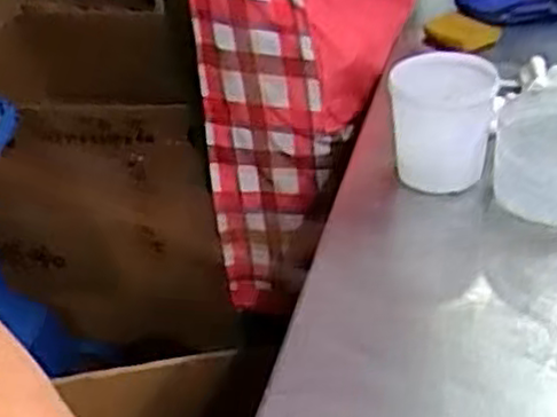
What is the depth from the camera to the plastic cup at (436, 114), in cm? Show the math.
Edges: (442, 51), (442, 195)
Actual size across the line of sight ≈ 10.8 cm
Size in the image = 195 - 51 = 144 px
Focal length ≈ 840 px
Distance = focal length * actual size / size in the image = 840 * 10.8 / 144 = 63.0 cm
